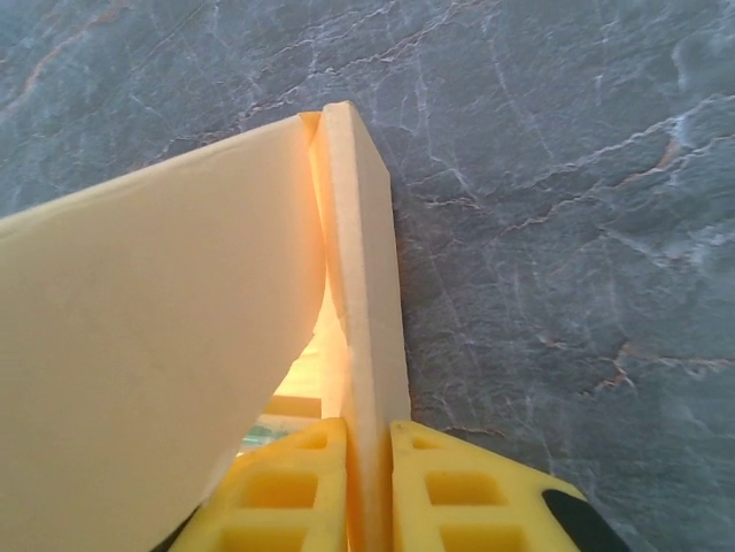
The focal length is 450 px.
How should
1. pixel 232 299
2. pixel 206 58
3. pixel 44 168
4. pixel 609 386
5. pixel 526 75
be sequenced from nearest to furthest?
pixel 232 299 < pixel 609 386 < pixel 526 75 < pixel 206 58 < pixel 44 168

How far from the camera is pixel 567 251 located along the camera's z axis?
11.4 cm

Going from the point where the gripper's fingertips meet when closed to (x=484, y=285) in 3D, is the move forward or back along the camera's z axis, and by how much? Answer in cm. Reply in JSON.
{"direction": "forward", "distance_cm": 2.8}

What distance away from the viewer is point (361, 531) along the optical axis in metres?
0.078

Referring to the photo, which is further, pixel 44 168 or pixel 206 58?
pixel 44 168

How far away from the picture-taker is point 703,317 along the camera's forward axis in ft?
0.328

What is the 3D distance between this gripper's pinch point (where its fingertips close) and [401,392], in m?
0.018

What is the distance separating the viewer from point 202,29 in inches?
7.45

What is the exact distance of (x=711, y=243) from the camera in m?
0.102

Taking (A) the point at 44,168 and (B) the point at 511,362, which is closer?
(B) the point at 511,362

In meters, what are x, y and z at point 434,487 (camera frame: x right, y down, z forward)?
(0.010, 0.033, 0.069)

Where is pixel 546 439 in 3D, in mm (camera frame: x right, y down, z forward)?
(42, 41, 108)

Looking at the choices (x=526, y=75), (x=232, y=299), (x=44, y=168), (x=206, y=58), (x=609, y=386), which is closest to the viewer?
(x=232, y=299)

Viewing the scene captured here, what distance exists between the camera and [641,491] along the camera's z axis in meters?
0.099

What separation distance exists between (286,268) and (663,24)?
0.378 feet

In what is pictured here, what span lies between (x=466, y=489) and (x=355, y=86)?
127mm

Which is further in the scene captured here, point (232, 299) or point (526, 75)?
point (526, 75)

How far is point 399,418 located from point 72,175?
0.197 metres

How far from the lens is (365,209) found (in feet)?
0.320

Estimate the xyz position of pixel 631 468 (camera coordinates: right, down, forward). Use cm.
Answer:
(5.8, 4.4, 10.0)

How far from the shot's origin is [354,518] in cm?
7.8

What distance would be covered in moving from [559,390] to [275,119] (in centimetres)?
12.9

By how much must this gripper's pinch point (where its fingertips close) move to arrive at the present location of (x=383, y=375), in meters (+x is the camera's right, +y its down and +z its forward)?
(0.002, -0.014, 0.000)

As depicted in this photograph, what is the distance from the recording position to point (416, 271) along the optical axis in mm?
130

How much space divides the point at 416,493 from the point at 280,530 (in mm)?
19

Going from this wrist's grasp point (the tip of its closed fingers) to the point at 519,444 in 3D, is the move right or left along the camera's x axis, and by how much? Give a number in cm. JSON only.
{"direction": "right", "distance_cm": 3.6}

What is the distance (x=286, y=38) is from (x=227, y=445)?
6.06 inches
